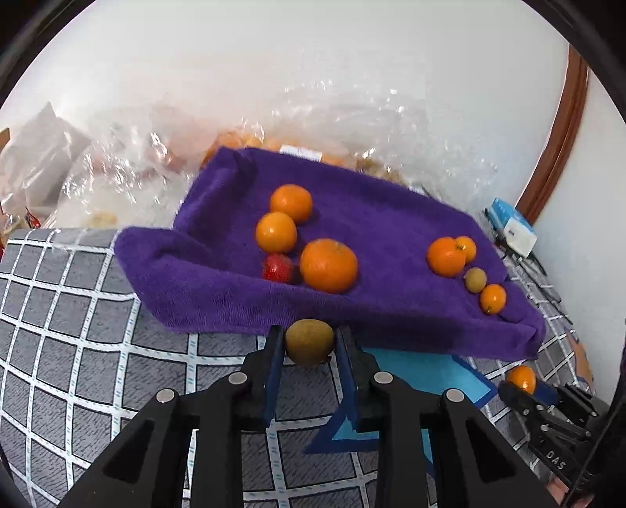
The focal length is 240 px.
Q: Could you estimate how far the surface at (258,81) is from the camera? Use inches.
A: 11.4 in
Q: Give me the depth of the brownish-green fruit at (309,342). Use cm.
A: 11.0 cm
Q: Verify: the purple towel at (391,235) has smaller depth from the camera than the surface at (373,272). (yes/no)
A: no
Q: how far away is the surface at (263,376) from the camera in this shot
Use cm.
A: 8.0 cm
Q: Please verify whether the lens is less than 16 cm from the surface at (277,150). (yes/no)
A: no
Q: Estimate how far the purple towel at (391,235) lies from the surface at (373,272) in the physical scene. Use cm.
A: 7.5 cm
